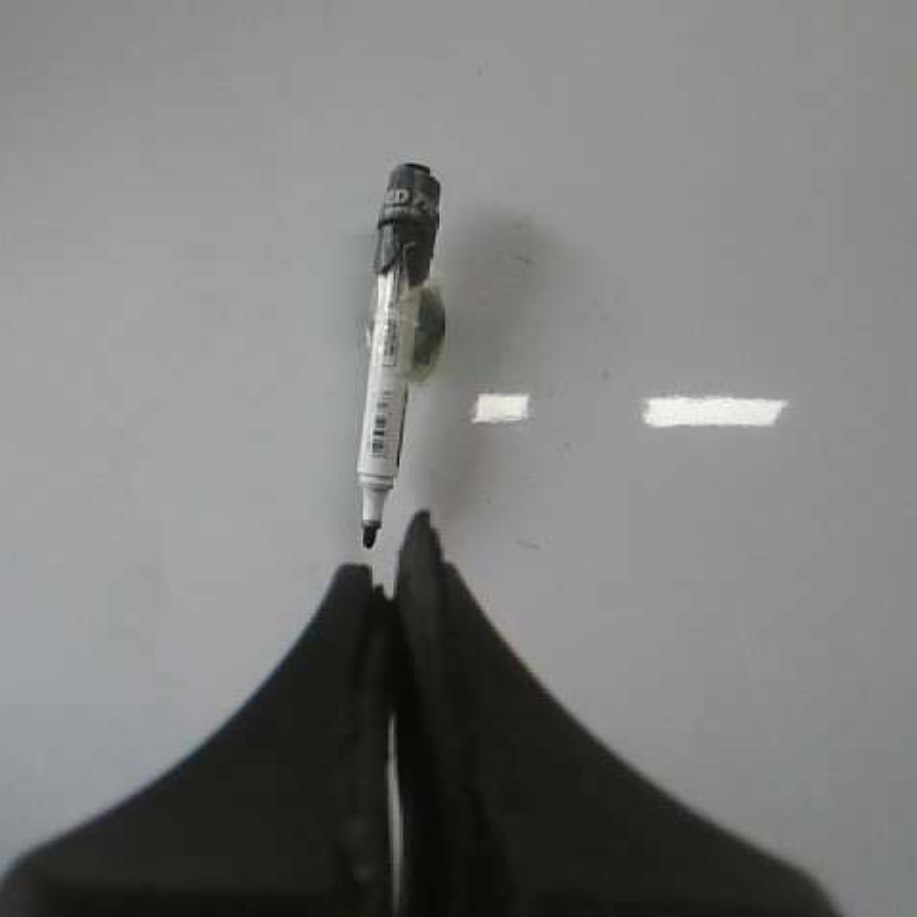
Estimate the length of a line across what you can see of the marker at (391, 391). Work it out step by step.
True size ≈ 12.8 cm
Edges: (377, 532), (414, 164)
Apparent size = √((414 - 377)² + (532 - 164)²) = 370 px
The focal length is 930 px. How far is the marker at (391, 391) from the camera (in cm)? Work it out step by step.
Distance = focal length × true size / apparent size = 930 × 12.8 / 370 = 32.2 cm
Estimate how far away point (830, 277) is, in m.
0.35
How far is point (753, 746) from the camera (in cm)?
33.8
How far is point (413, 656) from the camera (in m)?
0.11
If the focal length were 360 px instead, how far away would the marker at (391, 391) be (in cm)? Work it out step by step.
Distance = focal length × true size / apparent size = 360 × 12.8 / 370 = 12.5 cm
